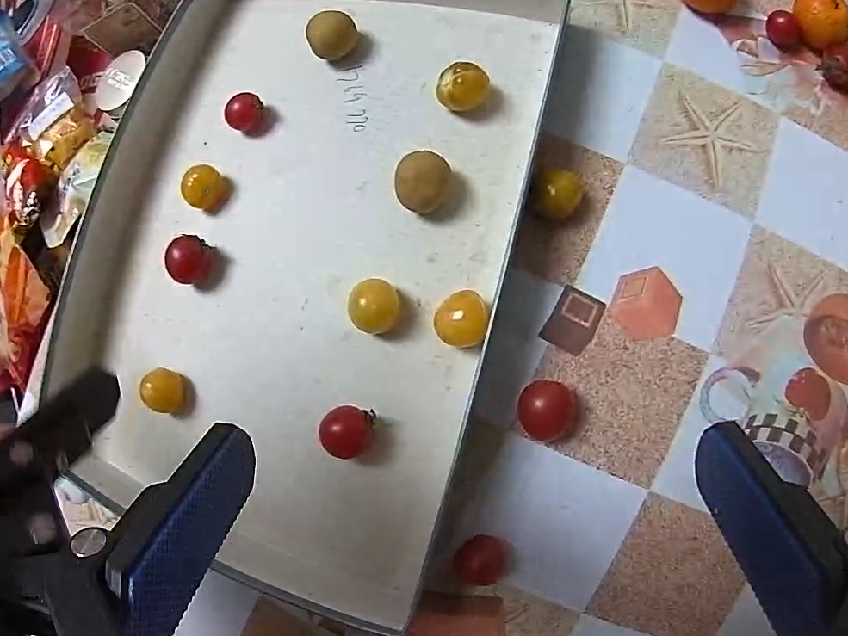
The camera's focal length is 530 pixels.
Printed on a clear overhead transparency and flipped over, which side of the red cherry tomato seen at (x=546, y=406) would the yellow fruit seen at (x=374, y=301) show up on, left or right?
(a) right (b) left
a

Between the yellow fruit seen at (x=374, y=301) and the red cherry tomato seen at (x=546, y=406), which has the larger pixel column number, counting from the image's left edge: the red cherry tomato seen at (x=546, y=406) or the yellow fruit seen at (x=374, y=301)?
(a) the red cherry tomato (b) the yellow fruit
a

